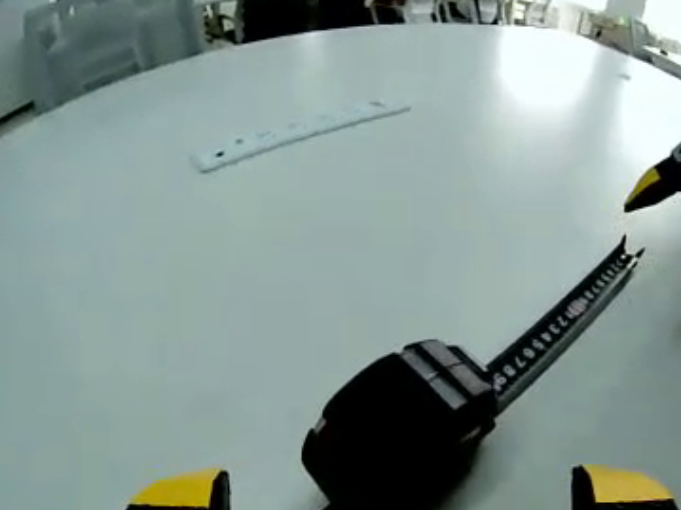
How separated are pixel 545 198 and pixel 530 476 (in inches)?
11.16

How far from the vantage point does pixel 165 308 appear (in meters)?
0.274

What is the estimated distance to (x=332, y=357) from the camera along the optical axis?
0.241 m

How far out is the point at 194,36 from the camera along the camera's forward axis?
2.947ft

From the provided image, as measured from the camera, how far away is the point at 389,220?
0.338 metres

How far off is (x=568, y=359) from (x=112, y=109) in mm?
755

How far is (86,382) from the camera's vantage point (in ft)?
0.745

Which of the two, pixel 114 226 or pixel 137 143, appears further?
pixel 137 143

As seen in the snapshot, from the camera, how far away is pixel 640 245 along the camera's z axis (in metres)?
0.311

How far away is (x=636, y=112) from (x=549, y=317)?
69.4cm

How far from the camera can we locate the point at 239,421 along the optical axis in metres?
0.210

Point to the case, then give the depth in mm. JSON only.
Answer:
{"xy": [404, 433], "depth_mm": 125}

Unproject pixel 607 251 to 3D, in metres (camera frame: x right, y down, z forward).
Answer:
(0.238, -0.006, 0.306)

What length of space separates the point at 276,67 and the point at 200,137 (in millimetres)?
303

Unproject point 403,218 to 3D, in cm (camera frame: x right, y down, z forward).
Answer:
(5.3, -3.1, 34.0)

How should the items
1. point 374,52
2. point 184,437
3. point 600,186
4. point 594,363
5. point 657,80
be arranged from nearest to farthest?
point 184,437, point 594,363, point 600,186, point 374,52, point 657,80

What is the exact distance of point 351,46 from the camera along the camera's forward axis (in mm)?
811

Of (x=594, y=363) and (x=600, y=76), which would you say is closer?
(x=594, y=363)
